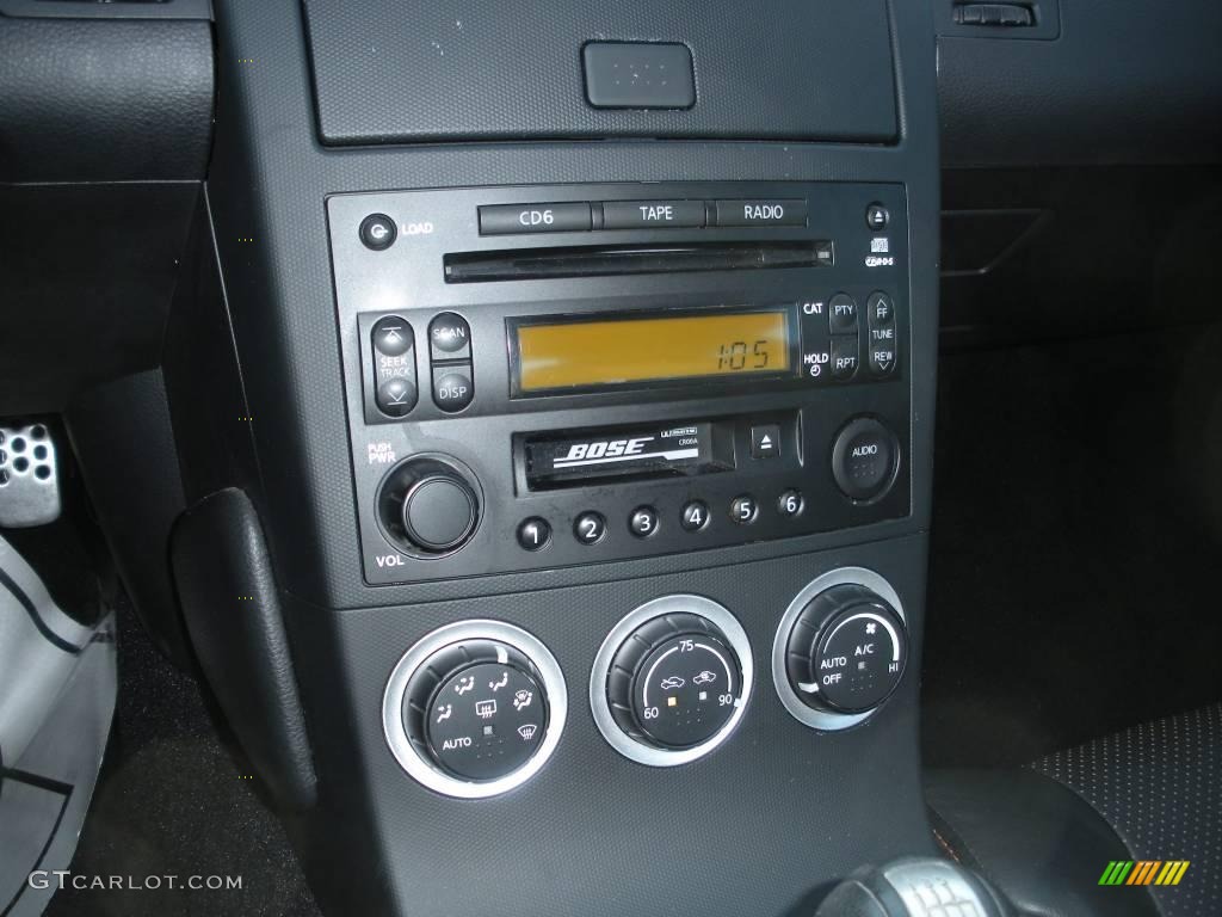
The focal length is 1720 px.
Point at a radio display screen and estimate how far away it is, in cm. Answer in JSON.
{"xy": [652, 350], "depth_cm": 56.4}
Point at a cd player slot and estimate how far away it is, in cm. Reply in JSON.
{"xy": [634, 258], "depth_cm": 56.1}
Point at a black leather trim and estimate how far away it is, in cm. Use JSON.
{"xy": [244, 639], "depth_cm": 57.7}
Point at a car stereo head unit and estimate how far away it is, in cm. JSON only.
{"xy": [621, 369], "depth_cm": 56.1}
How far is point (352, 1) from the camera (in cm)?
53.0
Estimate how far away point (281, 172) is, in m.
0.533
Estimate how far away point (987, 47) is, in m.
0.646
